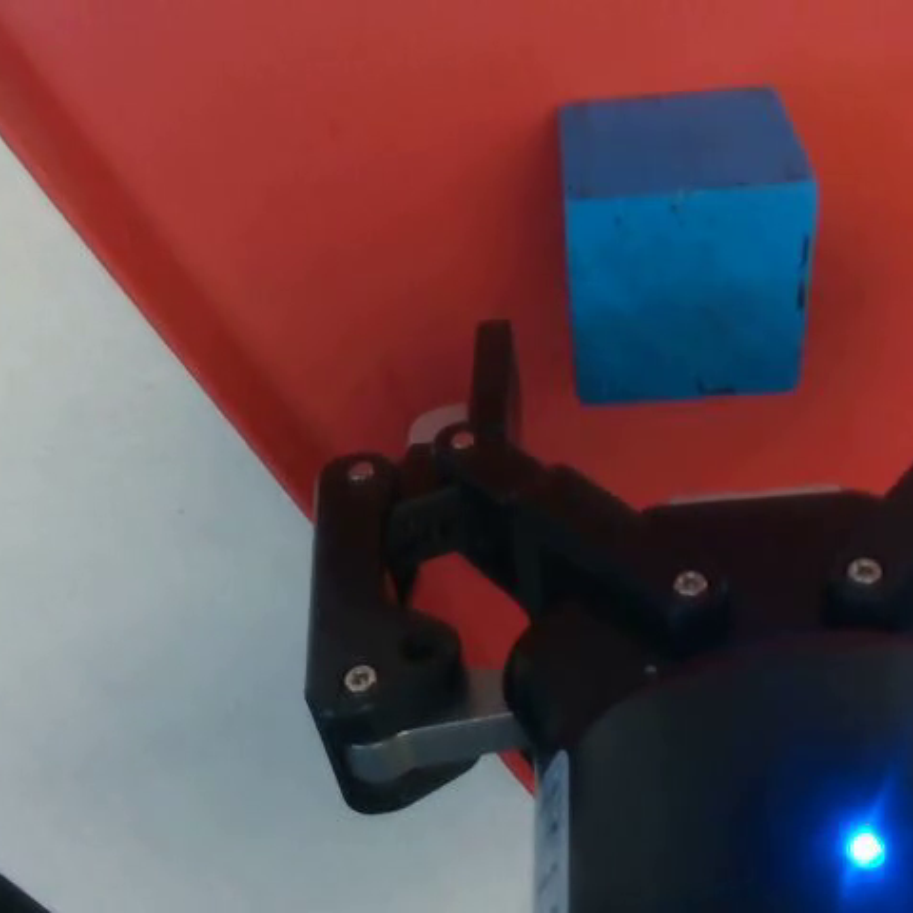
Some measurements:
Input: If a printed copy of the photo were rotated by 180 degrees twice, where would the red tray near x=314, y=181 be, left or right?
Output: left
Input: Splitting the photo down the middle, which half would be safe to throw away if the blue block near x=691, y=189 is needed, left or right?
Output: left
